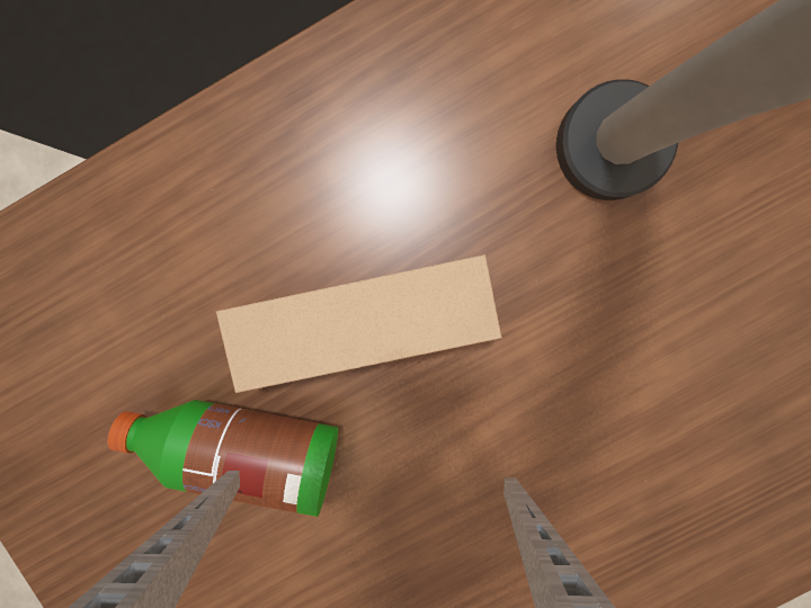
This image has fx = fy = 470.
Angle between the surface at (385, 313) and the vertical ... 90 degrees
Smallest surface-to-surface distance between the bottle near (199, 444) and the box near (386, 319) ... 2.2 cm
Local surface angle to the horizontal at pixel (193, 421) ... 53 degrees
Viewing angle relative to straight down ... 4 degrees
